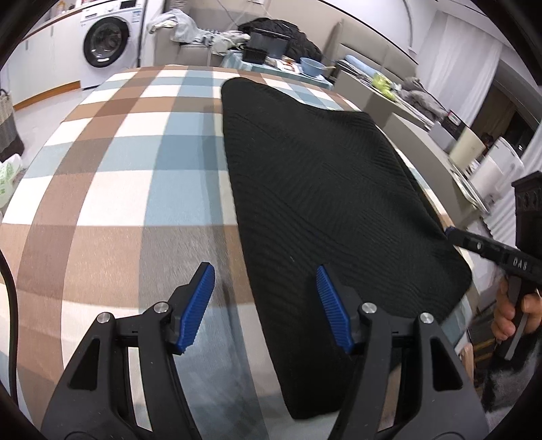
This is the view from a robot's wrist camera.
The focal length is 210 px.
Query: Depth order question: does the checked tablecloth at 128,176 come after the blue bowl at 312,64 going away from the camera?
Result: nope
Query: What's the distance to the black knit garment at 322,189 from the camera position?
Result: 0.193m
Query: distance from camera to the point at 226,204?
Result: 0.207m
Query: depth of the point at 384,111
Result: 0.907m
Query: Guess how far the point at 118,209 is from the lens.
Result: 0.168m
